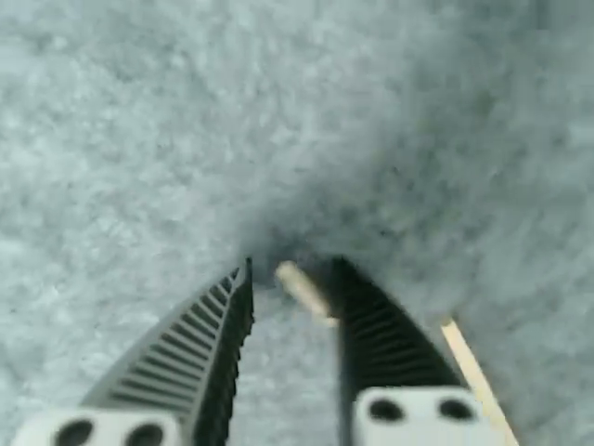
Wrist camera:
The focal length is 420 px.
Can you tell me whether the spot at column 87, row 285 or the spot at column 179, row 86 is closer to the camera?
The spot at column 179, row 86.

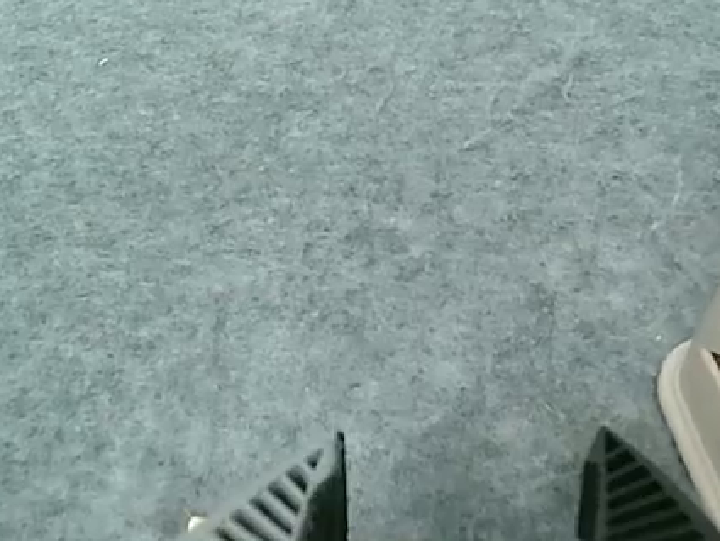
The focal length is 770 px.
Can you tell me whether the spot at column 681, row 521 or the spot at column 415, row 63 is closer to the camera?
The spot at column 681, row 521.

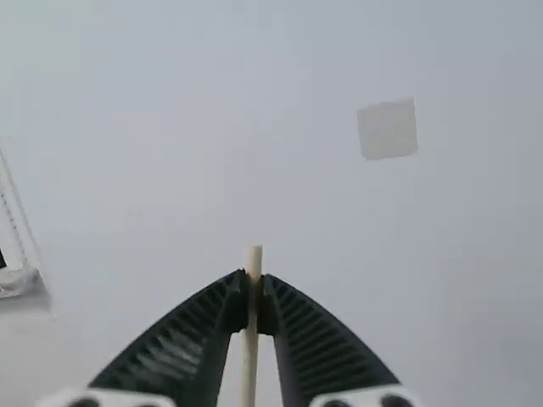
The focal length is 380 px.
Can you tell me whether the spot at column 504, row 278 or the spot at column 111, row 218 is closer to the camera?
The spot at column 504, row 278.

